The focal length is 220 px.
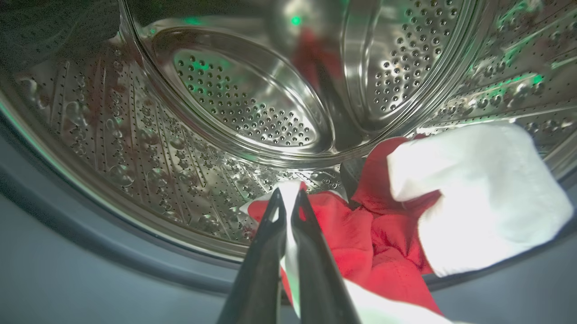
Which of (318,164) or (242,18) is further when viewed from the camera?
(318,164)

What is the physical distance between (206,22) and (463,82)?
0.397 m

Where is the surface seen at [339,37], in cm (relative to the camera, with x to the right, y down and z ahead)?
(7.7, -20.9, 32.6)

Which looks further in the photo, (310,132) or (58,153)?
(310,132)

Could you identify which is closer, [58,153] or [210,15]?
[58,153]

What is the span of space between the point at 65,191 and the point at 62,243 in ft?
0.131

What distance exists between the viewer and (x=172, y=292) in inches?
6.30

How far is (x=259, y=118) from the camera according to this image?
0.422 m

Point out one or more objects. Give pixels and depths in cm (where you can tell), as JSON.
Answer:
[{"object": "red garment", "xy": [360, 233]}, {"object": "steel drum", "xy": [235, 99], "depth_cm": 40.3}]

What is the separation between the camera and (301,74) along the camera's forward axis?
1.225 feet

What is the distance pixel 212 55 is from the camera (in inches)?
14.21

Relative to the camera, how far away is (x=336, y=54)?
13.49 inches

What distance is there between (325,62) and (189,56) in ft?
0.751

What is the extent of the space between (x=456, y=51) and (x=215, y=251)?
416 millimetres

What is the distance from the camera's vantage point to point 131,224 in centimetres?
18.1

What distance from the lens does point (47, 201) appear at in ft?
0.453

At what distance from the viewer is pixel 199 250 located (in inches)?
7.64

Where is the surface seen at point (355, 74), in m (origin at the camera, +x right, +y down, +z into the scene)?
(0.110, -0.165, 0.358)
